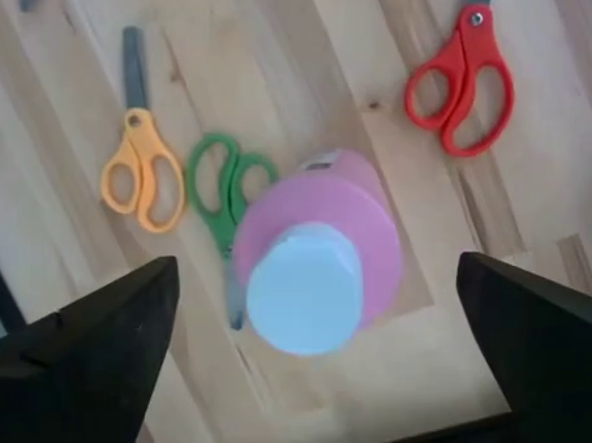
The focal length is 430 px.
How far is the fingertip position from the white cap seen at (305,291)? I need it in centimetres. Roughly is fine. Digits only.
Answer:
1
